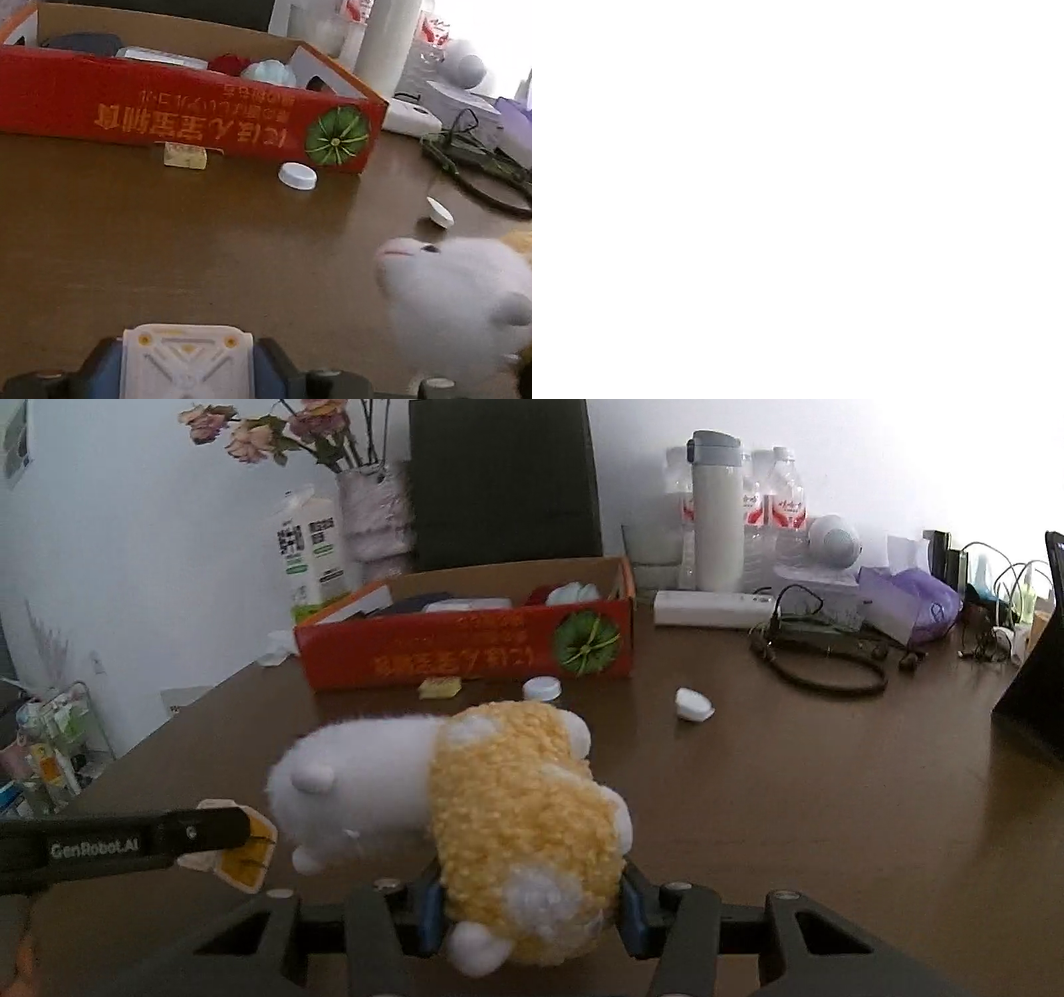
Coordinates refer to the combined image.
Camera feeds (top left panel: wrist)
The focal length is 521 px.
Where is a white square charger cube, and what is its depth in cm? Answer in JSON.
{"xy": [187, 386], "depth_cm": 13.1}
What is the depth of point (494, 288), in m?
0.147
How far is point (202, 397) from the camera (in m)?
0.130
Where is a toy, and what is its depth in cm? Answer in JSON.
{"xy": [494, 306], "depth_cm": 14.4}
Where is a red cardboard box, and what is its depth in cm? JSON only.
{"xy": [181, 115], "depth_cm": 39.9}
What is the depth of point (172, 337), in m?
0.137
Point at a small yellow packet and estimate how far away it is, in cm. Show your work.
Position in the image: (185, 155)
Endpoints: (163, 154), (206, 158)
Size in pixels = √((206 - 163)² + (158 - 154)²) = 43 px
Physical size ≈ 3.3 cm
Distance = focal length · physical size / size in pixels = 521 · 3.3 / 43 = 40.0 cm
